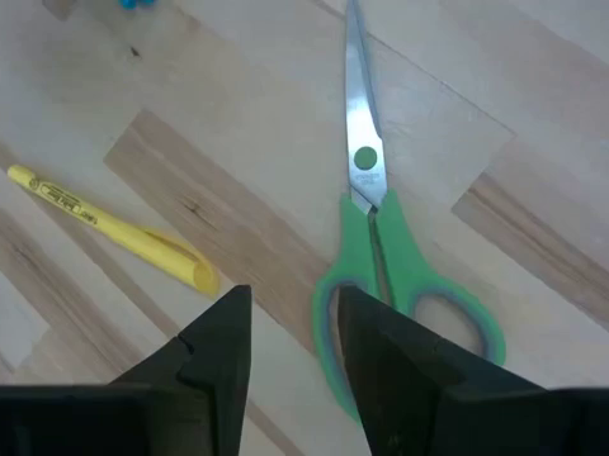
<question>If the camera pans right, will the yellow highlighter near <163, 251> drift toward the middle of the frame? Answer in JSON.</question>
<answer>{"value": "no"}</answer>
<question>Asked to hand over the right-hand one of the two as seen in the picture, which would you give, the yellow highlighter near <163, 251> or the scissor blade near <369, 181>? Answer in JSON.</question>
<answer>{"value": "the scissor blade"}</answer>
